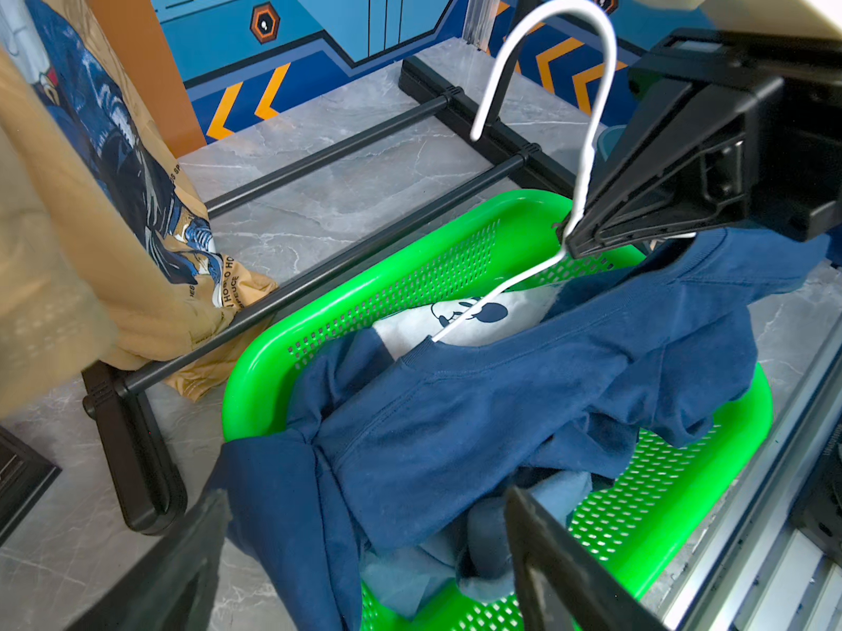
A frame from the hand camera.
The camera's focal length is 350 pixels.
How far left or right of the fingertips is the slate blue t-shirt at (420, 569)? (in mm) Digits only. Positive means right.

36

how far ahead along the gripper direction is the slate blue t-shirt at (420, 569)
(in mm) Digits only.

82

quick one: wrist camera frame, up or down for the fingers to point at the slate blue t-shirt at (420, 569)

down

